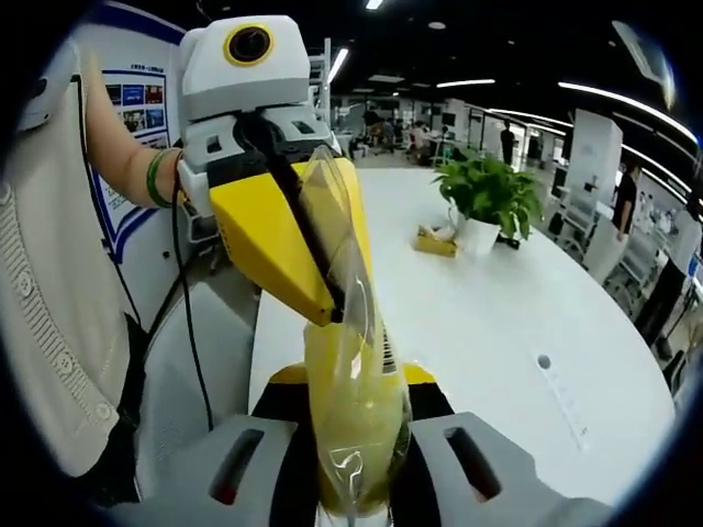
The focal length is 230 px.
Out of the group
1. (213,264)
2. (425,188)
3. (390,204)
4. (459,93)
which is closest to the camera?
(390,204)

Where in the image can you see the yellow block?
(355, 422)

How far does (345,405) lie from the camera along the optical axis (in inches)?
2.19

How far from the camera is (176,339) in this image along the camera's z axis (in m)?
0.271

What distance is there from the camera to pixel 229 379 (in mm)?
338

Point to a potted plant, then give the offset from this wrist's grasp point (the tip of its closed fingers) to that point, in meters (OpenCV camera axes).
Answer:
(484,198), offset (0.330, -0.215, 0.388)

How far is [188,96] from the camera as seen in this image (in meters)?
0.077

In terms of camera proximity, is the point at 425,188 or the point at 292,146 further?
the point at 425,188

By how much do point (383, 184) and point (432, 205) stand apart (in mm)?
385

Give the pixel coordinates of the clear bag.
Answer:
(346, 328)

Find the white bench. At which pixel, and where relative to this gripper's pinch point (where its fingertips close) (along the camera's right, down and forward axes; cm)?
(494, 318), offset (32.8, 8.6, 33.9)

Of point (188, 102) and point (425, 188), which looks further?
point (425, 188)

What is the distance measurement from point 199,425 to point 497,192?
84.8 centimetres

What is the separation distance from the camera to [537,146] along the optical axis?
3.621m

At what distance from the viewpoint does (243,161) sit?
73 mm

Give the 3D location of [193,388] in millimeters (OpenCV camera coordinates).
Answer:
(-257, 207, 266)

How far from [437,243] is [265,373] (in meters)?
0.578

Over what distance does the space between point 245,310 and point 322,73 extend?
2.332 m

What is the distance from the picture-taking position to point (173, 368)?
0.244 m

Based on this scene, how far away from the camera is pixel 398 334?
1.488 ft

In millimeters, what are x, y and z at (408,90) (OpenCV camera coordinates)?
(1471, -4513, 4843)
